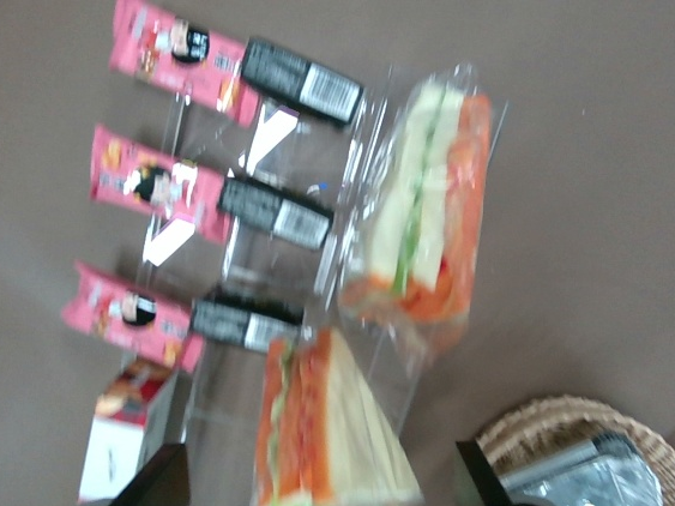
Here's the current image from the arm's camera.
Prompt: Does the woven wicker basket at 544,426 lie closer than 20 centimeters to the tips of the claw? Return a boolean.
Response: False

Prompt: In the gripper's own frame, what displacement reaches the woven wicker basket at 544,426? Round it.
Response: Go 19 centimeters to the right, 11 centimeters down and 26 centimeters forward.

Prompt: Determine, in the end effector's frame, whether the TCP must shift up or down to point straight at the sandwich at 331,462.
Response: In the gripper's frame, the vertical direction toward the sandwich at 331,462 is down.

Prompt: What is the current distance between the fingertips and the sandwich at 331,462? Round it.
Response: I'd put it at 7 centimeters.

